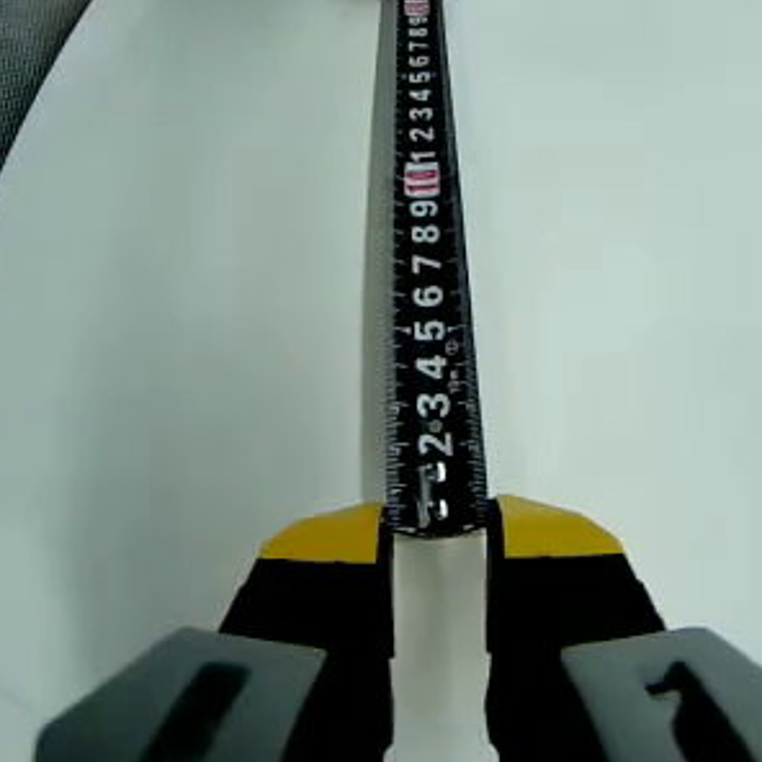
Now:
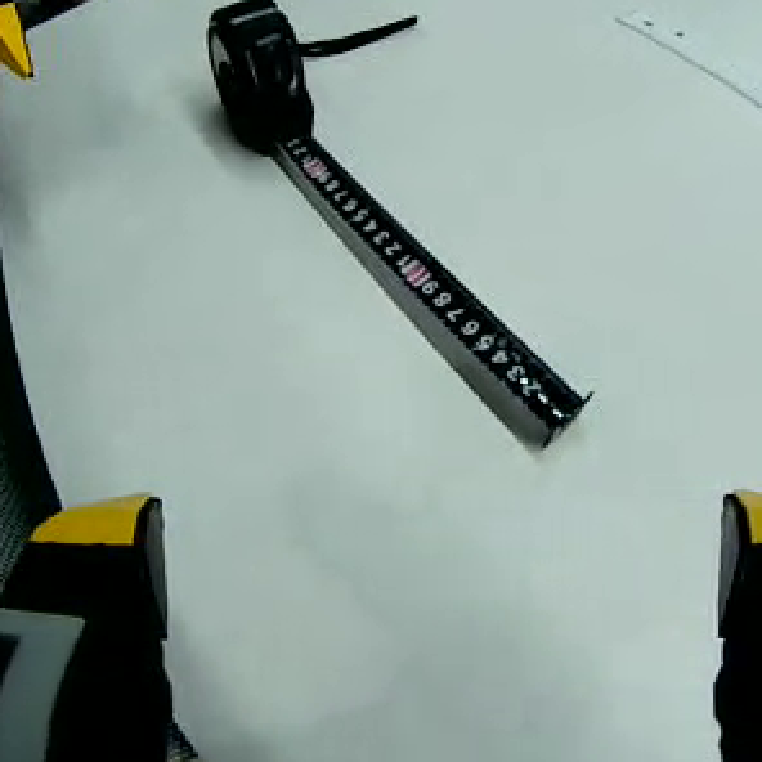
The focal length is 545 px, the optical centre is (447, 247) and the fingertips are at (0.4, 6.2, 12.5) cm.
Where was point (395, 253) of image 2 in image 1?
[419, 141]
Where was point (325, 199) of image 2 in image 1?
[397, 46]
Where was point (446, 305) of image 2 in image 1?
[423, 217]
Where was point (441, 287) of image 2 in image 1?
[438, 196]
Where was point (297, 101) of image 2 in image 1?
out of view
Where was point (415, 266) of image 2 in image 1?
[429, 168]
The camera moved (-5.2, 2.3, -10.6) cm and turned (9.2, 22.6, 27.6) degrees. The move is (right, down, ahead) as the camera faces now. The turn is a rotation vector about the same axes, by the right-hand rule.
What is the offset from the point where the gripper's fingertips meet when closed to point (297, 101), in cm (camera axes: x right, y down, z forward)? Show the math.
Match in image 1: out of view, so can't triangulate
Estimated depth ≈ 31.6 cm
Right of the camera ≈ -9.1 cm
Down from the camera ≈ -8.9 cm
Offset = (right, down, depth) - fingertips = (-9.1, -8.9, 31.6) - (0.4, 6.2, 12.5) = (-9.5, -15.1, 19.1) cm
Is that point where the fingertips would close? no
